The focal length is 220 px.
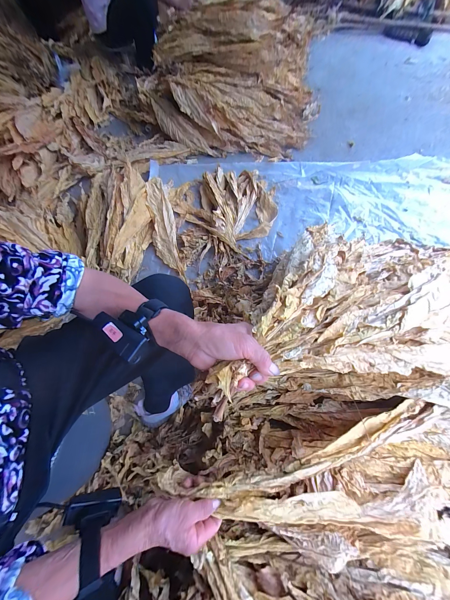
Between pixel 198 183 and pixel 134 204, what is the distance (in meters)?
0.33

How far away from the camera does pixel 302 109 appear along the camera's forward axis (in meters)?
1.12

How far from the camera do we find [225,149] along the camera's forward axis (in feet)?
3.61

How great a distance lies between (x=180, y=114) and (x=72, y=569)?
1.45 m

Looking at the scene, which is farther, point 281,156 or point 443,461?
point 281,156

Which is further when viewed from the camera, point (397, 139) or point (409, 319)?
point (397, 139)

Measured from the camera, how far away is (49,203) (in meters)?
1.02

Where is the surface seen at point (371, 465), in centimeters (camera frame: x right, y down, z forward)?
(31.2, 35.2, 47.0)

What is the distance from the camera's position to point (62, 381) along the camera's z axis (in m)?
0.33

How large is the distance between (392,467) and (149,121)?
1.64 m

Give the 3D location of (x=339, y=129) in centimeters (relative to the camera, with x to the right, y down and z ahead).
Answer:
(58.0, -86.8, 112.3)

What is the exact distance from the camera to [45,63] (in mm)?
1389

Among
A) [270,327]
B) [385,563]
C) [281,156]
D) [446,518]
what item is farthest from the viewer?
[281,156]

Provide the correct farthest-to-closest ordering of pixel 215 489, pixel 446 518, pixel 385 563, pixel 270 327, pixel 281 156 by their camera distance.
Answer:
pixel 281 156, pixel 446 518, pixel 385 563, pixel 215 489, pixel 270 327

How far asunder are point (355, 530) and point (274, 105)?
1.51 m

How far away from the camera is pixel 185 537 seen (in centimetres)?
30.5

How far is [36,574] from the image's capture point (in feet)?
0.83

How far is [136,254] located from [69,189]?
2.049 feet

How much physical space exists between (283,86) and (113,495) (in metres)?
1.60

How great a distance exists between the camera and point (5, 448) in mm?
271

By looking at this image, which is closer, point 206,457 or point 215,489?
point 215,489

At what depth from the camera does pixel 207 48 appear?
1075 mm

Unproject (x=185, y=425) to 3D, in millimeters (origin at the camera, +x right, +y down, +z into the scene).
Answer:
(-106, 334, 586)
